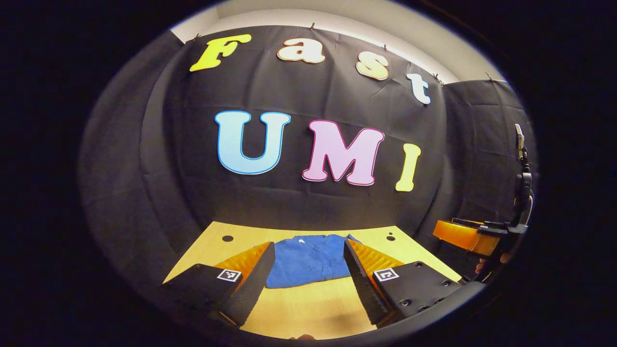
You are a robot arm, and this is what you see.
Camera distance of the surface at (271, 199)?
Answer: 730 mm
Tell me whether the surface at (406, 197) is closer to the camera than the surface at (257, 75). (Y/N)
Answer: N
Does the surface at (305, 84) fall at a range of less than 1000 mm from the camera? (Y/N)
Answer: Y
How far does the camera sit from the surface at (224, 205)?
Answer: 719 mm
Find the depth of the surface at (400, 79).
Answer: 597 mm
